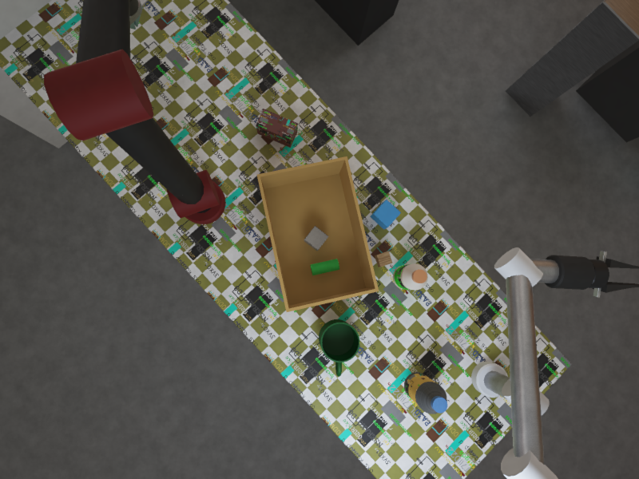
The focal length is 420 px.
Looking at this photo, what's the depth of the cube near 385,214?
=> about 98.6 centimeters
I'm trying to figure out if the spot at pixel 434,176 or the box near 276,128 is closer to the camera. Which?
=> the box near 276,128
how far away is the bottle near 426,393 from the camera in this shot
=> about 87.2 centimeters
Which is nearer to us in this shot, the spot at pixel 355,197 or the spot at pixel 577,402?
=> the spot at pixel 355,197
how far past the spot at pixel 142,191 is the spot at pixel 411,186, depth-wise
=> about 101.0 centimeters
